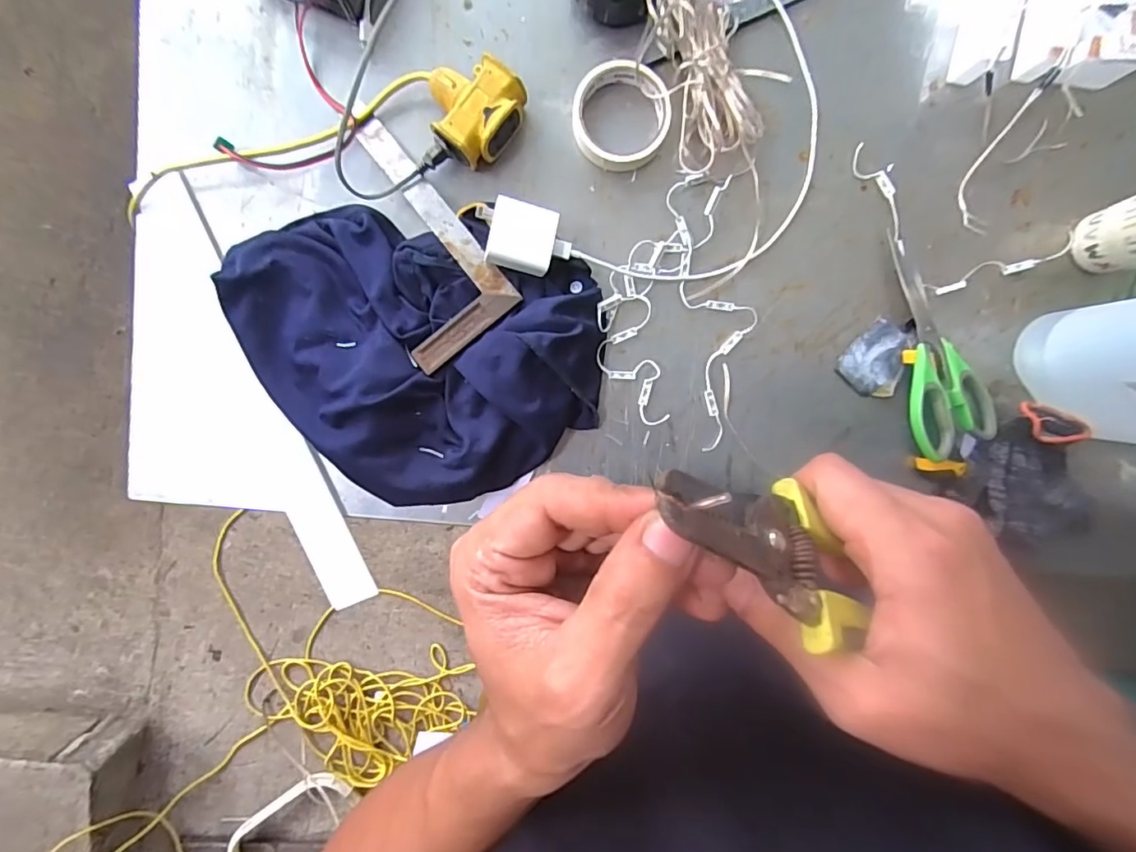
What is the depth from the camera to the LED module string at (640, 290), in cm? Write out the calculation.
Opposite edges: (693, 180), (649, 426)
Physical span parallel to the image plane ≈ 24.2 cm
Apparent span = √((693 − 649)² + (426 − 180)²) = 250 px
Focal length ≈ 540 px
Distance = focal length × physical span / apparent span = 540 × 24.2 / 250 = 52.3 cm
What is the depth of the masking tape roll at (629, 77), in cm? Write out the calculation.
Opposite edges: (619, 58), (619, 172)
Physical span parallel to the image plane ≈ 10.6 cm
Apparent span = 172 − 58 = 114 px
Distance = focal length × physical span / apparent span = 540 × 10.6 / 114 = 50.2 cm
